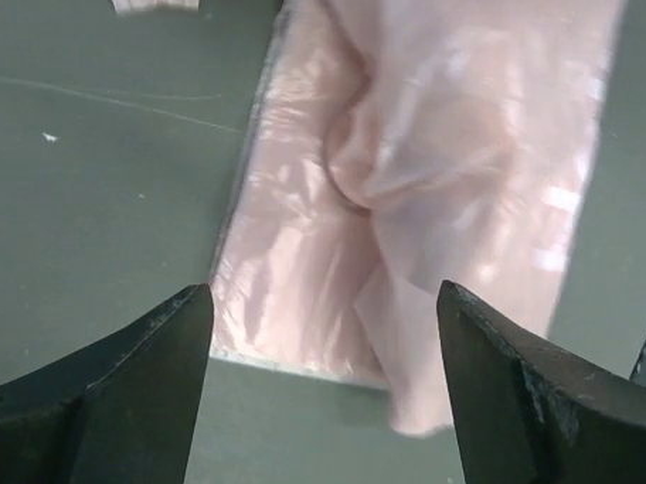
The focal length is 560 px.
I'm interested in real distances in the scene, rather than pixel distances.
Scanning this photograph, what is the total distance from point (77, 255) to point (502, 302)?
0.717ft

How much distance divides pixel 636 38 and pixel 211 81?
290 mm

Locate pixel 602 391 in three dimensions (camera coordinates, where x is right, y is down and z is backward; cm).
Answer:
(4.0, 2.1, -7.9)

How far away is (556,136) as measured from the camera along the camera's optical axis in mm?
278

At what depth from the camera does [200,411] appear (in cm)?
30.2

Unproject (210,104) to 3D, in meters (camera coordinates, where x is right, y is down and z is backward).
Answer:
(-0.060, -0.073, -0.290)

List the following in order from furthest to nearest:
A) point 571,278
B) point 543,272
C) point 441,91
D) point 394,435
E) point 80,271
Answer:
point 571,278 > point 394,435 > point 543,272 > point 80,271 > point 441,91

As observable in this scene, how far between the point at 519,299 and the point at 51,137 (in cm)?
25.3

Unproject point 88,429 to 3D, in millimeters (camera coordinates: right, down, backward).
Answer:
(-32, 26, -75)

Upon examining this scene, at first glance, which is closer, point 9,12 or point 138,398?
point 138,398

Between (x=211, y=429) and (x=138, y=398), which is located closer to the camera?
(x=138, y=398)

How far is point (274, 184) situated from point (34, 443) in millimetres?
248

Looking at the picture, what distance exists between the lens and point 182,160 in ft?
0.945

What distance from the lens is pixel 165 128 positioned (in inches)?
11.19

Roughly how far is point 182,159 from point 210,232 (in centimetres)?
4.1

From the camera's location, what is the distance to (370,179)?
0.294 meters

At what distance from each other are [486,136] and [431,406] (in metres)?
0.143

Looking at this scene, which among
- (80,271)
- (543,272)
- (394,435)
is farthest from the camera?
(394,435)

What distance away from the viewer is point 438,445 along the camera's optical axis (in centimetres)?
34.9

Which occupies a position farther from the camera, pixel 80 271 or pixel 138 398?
pixel 80 271

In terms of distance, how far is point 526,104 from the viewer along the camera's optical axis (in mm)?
259

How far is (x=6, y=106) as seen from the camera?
26.2 cm

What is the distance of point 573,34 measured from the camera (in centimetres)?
26.8
